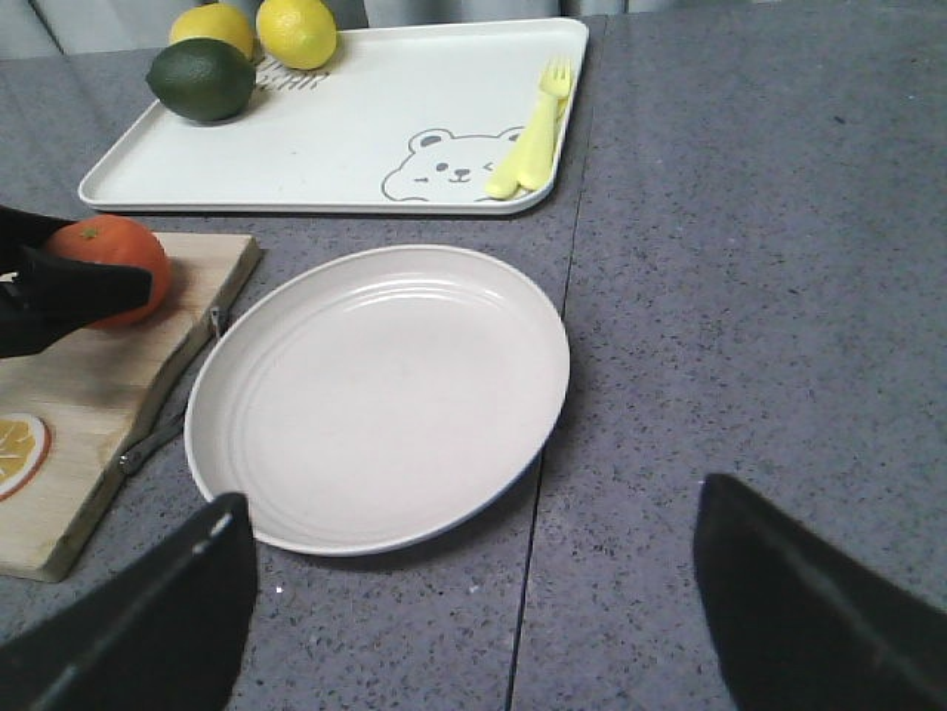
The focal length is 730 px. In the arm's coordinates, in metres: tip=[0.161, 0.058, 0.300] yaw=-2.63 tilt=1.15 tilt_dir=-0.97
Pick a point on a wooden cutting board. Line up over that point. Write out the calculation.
Wooden cutting board: pixel (96, 385)
Where the gripper would land: below the picture
Gap right in the picture ≈ -0.253 m
Gap up in the picture ≈ 0.215 m
Picture right, in the arm's axes = (cos(yaw), sin(yaw)) = (cos(-2.63), sin(-2.63)) = (-0.872, -0.490)
Picture up, in the arm's axes = (-sin(yaw), cos(yaw)) = (0.490, -0.872)
Move = gap right × picture right + gap up × picture up = -0.253 × (-0.872, -0.490) + 0.215 × (0.490, -0.872) = (0.326, -0.064) m
Goal = tip + move = (0.161, 0.058) + (0.326, -0.064) = (0.487, -0.006) m
Length of the move = √(0.326² + (-0.064)²) = 0.332 m
Lined up before moving (within 0.02 m)? 0.332 ≥ 0.02, so no
